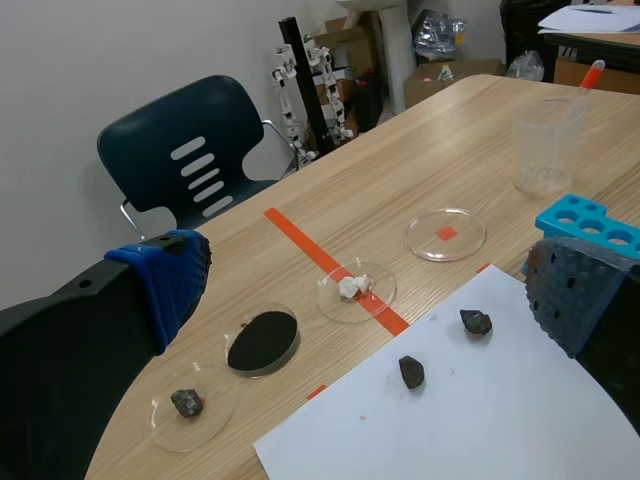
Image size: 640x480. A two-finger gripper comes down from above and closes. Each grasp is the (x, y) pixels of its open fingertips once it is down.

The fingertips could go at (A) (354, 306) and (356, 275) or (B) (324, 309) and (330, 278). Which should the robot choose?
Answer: A

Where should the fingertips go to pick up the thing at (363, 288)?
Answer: [[351, 310], [353, 272]]

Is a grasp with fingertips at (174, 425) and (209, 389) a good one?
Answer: Yes

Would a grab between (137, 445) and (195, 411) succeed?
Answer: No

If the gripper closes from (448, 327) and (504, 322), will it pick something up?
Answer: Yes

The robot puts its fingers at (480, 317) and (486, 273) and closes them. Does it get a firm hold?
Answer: No

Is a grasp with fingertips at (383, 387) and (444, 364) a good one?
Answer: Yes

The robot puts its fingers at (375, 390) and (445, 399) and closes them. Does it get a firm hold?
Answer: No

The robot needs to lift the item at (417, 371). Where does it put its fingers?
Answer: [[390, 377], [436, 372]]

